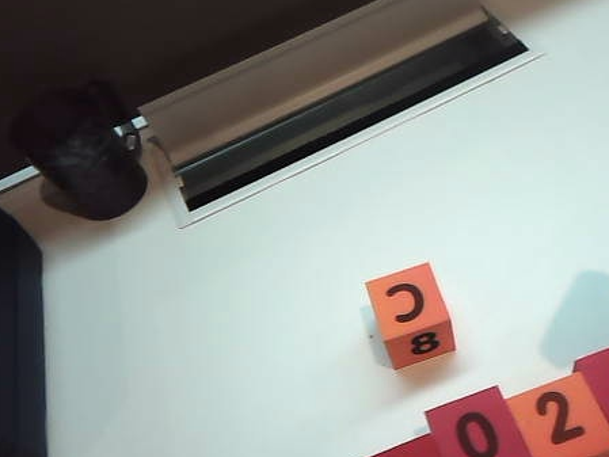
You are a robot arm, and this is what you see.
Input: With y growing downward, would a filter keeping objects whose y is greater than the y of the orange block at (x=413, y=316) keep the red block at (x=479, y=438)?
Output: yes
Input: Panning which way, left or right, would be sensible if you want the red block at (x=479, y=438) centred in the shot?
Output: right
